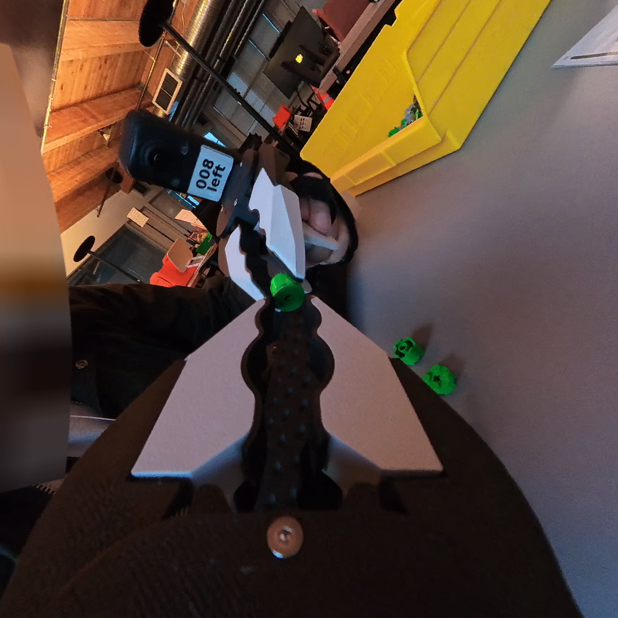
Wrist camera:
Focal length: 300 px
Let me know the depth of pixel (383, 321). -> 25.2cm or so.
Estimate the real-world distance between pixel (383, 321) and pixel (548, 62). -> Best guess: 26.5cm.
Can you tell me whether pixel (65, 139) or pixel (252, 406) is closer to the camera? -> That would be pixel (252, 406).
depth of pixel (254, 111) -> Roughly 231.6cm.
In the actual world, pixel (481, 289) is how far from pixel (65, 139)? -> approx 565.4cm
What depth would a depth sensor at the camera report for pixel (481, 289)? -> Its depth is about 19.7cm.
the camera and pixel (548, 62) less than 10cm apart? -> No.
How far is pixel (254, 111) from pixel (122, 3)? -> It comes to 388.4cm.
